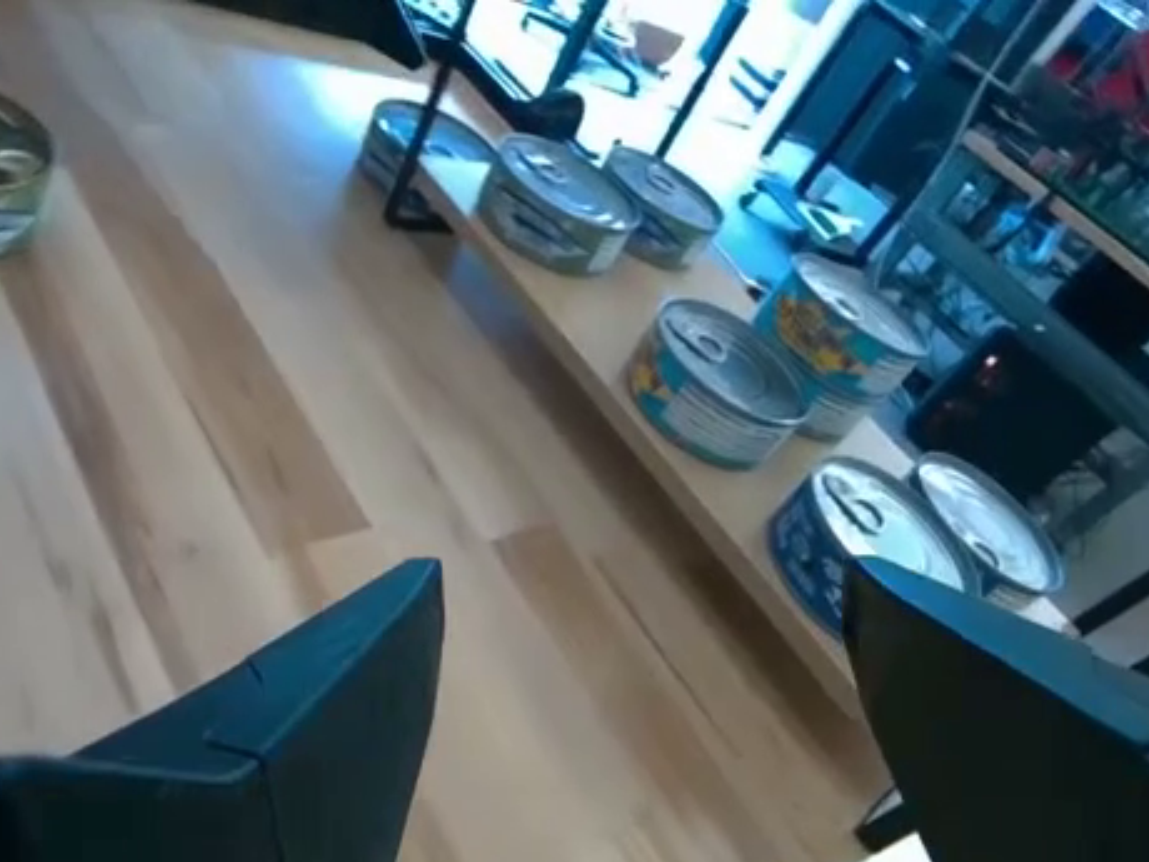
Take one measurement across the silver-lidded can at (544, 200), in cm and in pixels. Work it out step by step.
Actual size ≈ 8.0 cm
Endpoints: (493, 170), (624, 248)
Size in the image = √((624 − 493)² + (248 − 170)²) = 152 px
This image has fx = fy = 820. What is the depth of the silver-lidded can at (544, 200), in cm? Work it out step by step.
Depth = focal length × actual size ÷ size in the image = 820 × 8.0 ÷ 152 = 43.2 cm
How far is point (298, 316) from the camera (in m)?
0.381
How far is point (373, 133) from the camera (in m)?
0.500
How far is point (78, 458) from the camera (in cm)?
27.1
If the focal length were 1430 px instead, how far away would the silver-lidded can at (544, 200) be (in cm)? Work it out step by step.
Depth = focal length × actual size ÷ size in the image = 1430 × 8.0 ÷ 152 = 75.3 cm
